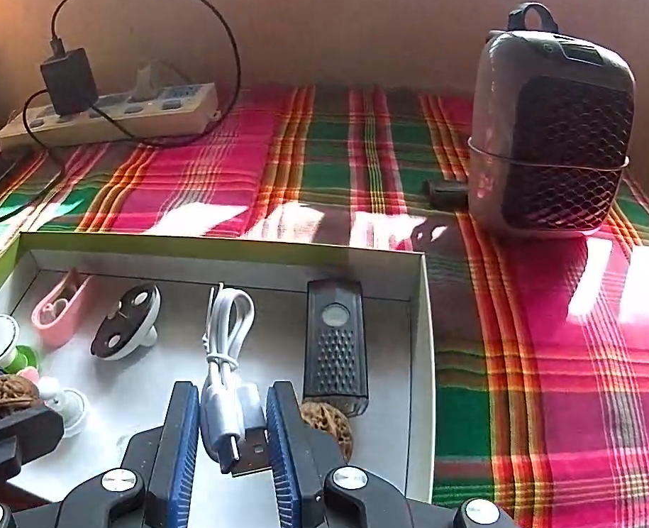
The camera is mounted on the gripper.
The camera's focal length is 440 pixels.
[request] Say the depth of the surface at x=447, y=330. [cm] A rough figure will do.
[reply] 22
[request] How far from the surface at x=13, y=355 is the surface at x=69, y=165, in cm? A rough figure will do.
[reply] 25
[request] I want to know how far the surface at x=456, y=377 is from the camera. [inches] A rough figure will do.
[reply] 8
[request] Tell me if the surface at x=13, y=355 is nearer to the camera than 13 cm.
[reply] no
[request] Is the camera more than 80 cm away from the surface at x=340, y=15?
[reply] no
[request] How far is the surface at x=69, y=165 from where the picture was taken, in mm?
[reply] 361
